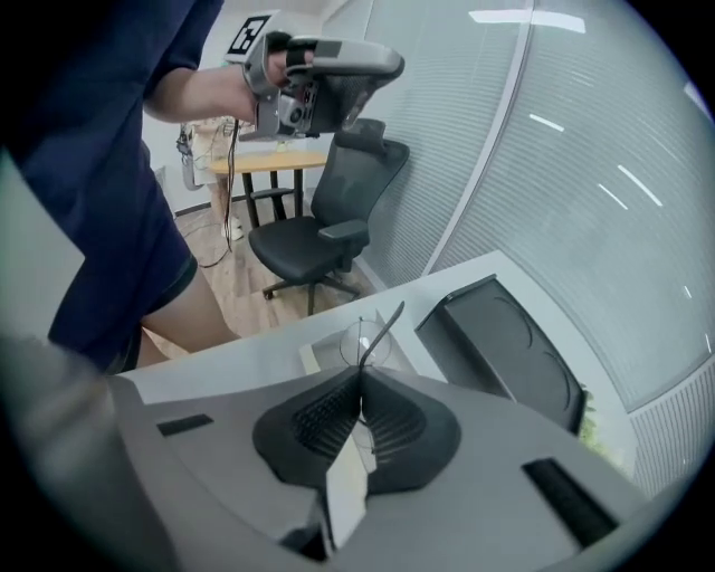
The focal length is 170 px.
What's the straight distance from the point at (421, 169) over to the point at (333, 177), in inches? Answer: 20.1 inches
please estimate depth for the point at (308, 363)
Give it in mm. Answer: 158 millimetres
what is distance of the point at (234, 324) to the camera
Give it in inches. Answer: 39.9 inches
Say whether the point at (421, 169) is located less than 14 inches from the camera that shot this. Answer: No
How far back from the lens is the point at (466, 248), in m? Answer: 0.658 metres
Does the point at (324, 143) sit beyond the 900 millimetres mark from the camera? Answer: Yes
